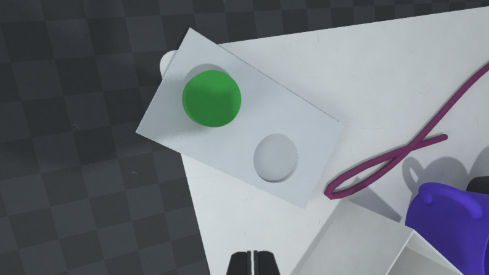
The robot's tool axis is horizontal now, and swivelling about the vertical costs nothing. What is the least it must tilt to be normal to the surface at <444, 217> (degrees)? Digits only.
5
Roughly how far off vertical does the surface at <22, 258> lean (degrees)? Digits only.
90
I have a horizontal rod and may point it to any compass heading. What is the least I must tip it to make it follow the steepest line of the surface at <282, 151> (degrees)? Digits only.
0
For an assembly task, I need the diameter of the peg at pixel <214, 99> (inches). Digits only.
1.5
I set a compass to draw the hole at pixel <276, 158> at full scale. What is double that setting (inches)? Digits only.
1.6
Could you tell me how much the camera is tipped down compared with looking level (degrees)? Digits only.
71
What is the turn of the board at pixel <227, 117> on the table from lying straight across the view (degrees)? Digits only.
28
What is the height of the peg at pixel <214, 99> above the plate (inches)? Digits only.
0.7
